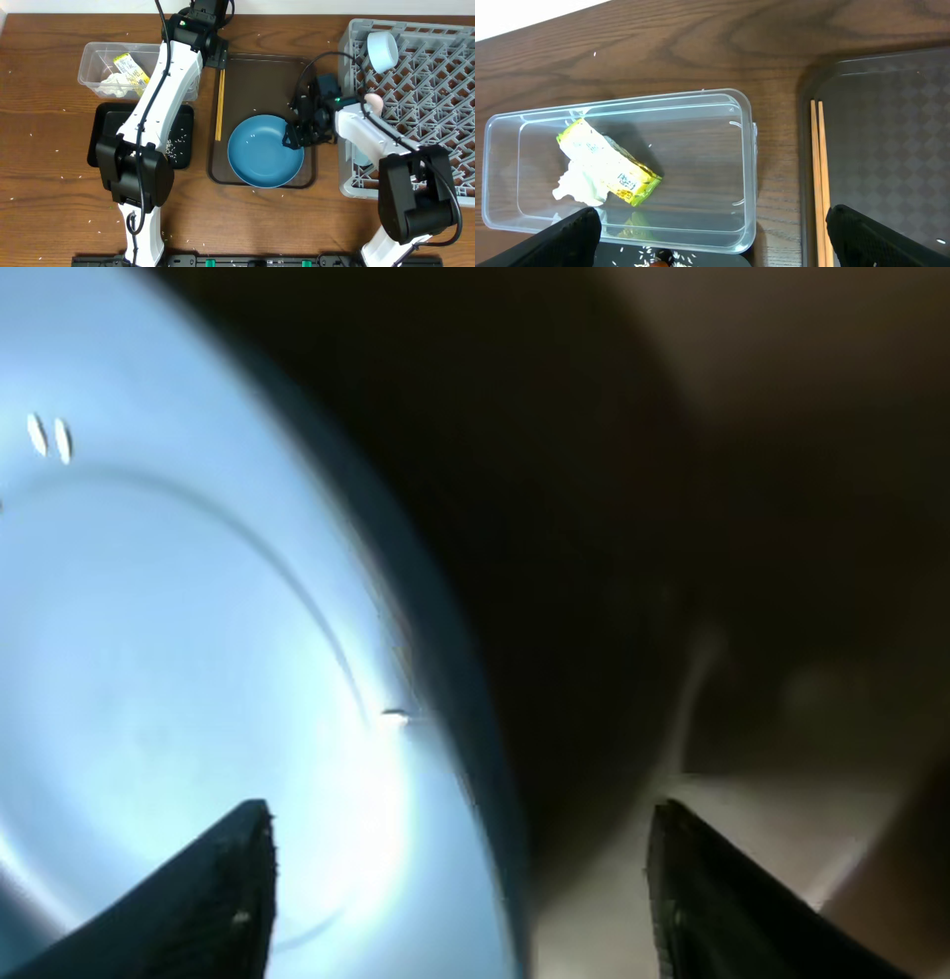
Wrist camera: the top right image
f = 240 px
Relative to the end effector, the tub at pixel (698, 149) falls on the left.
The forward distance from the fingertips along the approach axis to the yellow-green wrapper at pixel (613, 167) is 17.6 cm.
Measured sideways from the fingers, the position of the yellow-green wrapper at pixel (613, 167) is 12.4 cm to the left.
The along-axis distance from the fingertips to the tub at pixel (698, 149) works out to 19.5 cm.
